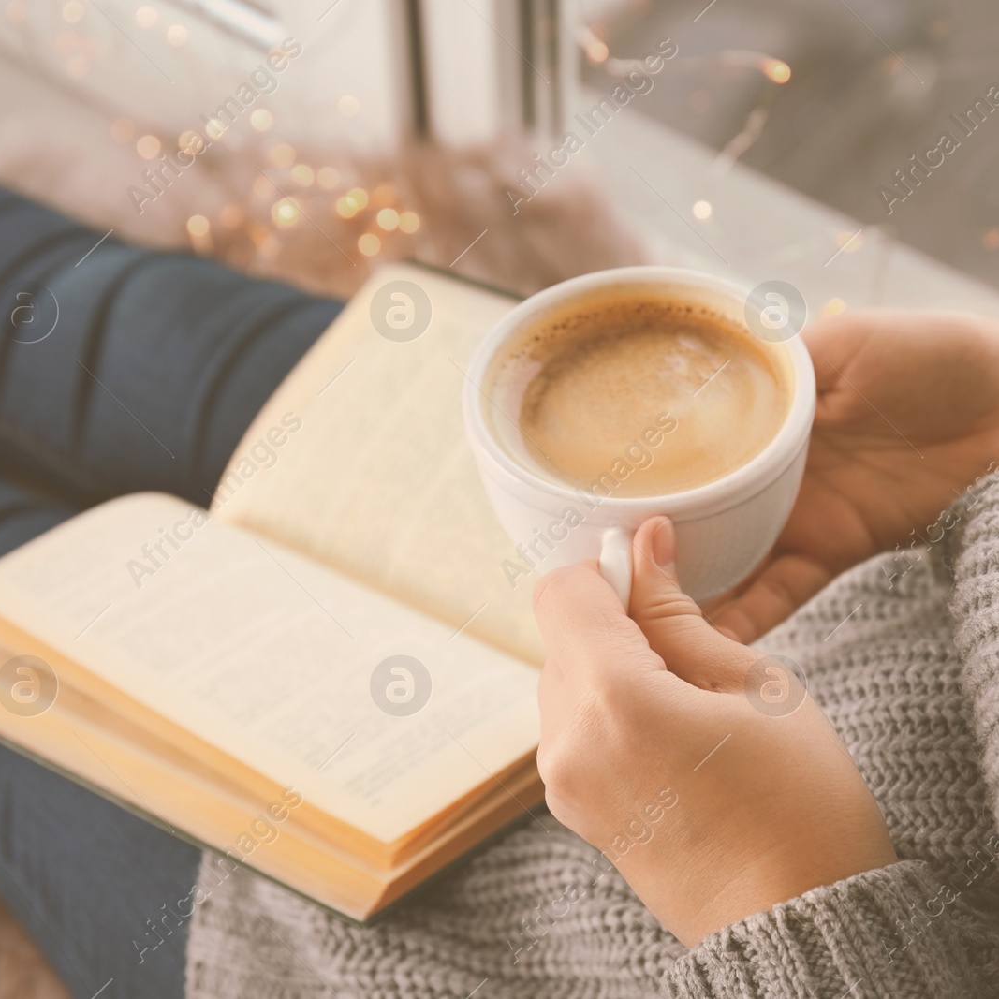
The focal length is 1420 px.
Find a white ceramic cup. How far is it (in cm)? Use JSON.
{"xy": [610, 521], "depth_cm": 38.0}
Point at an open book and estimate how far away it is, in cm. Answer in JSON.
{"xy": [286, 631], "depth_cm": 49.0}
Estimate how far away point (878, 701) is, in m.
0.410
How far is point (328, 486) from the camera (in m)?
0.537
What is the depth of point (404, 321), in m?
0.564
